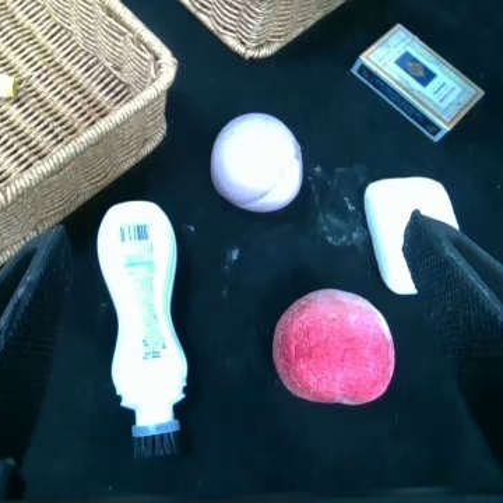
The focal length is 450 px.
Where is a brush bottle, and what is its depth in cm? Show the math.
Location: (143, 315)
Endpoints: (132, 201), (152, 435)
Apparent size = √((152 - 132)² + (435 - 201)²) = 235 px
True size ≈ 13.7 cm
Distance = focal length · true size / apparent size = 450 · 13.7 / 235 = 26.2 cm
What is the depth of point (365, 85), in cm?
39.1
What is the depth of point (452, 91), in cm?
37.9
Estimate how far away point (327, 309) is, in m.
0.248
